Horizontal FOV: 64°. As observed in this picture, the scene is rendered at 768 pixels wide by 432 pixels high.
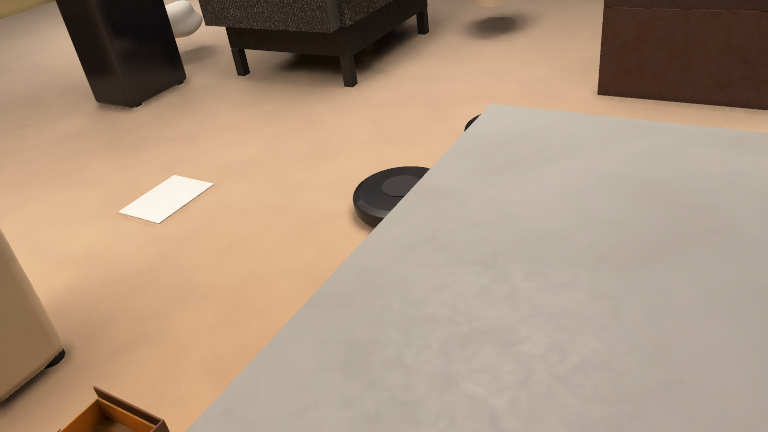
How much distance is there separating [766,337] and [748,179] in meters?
0.38

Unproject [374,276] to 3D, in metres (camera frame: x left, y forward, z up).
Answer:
(0.014, 0.925, -0.090)

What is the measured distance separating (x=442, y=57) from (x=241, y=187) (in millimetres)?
1724

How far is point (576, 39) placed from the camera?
3.87 meters

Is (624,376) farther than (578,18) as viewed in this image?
No

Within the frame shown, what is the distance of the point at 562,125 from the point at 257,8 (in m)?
2.72

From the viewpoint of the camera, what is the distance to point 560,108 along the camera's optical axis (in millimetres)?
3077

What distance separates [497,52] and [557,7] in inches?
37.99

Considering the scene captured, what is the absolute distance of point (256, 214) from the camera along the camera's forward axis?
258.2cm

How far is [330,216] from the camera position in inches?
98.43

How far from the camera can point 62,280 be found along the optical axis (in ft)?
7.71

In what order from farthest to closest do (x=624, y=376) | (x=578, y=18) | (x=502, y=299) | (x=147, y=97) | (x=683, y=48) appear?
1. (x=578, y=18)
2. (x=147, y=97)
3. (x=683, y=48)
4. (x=502, y=299)
5. (x=624, y=376)

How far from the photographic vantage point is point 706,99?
114.43 inches

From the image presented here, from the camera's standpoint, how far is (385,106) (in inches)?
132.20

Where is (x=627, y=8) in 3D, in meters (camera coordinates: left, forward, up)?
(-1.124, 2.867, 0.958)

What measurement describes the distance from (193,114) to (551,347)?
10.519 ft

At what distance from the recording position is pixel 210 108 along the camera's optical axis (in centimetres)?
364.2

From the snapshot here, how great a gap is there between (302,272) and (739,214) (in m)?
1.53

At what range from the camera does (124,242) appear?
252.3 cm

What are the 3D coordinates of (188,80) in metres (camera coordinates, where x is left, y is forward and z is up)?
(1.294, 4.108, 0.897)

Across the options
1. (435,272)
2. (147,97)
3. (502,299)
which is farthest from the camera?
(147,97)

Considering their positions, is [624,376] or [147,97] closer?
[624,376]

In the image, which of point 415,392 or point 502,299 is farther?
point 502,299
